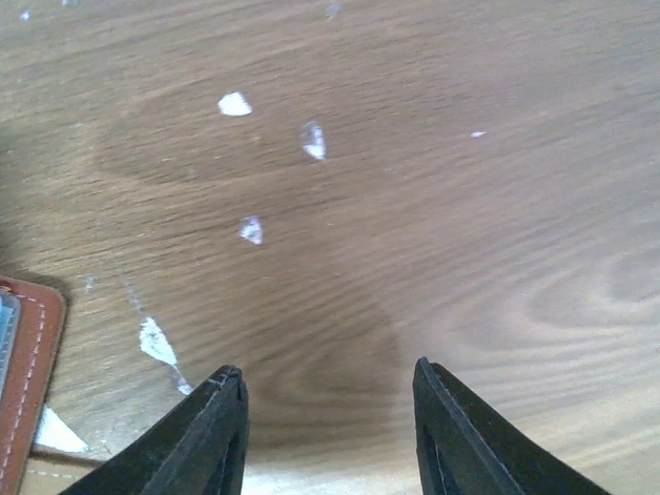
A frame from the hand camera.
- Would you say the spot at <123, 88> lies more than 64mm from where the camera is?
- Yes.
- What distance is there between the spot at <461, 295> and the spot at <640, 240>?
- 54mm.
- In this picture, how far from the camera is the spot at <563, 277>?
- 111mm.
- How far do you reckon the spot at <474, 429> is from the spot at <446, 347>?
- 46mm.
- Which has the larger distance to the camera, the spot at <461, 295> or the spot at <474, 429>?
- The spot at <461, 295>.
- what is distance between the spot at <563, 277> and the spot at <123, 88>
- 123mm.
